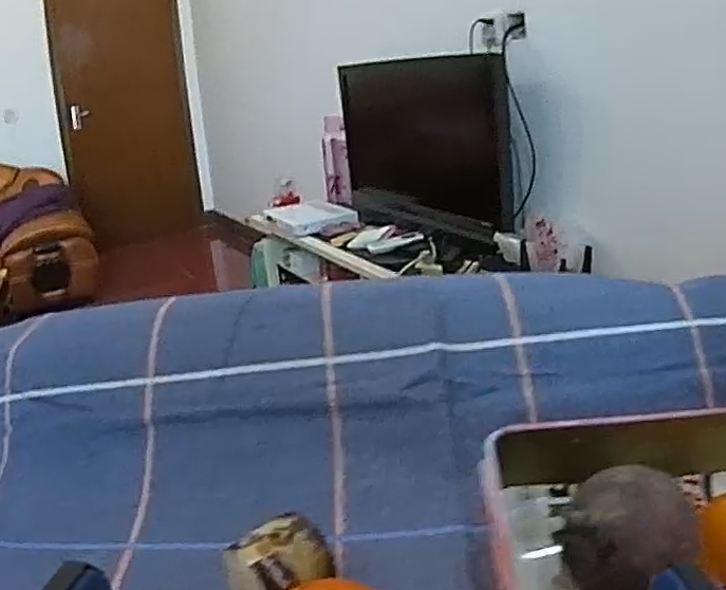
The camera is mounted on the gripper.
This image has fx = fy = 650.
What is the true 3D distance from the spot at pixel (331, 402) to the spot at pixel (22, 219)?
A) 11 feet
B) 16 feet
A
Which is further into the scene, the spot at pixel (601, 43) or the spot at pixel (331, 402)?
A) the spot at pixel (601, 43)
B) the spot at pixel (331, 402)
A
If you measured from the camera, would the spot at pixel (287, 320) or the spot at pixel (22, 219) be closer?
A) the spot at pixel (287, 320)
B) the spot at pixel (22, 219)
A
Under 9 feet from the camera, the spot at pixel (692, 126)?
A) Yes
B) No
A
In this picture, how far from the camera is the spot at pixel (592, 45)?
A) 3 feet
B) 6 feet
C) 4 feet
C
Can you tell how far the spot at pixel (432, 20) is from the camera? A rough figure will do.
6 feet
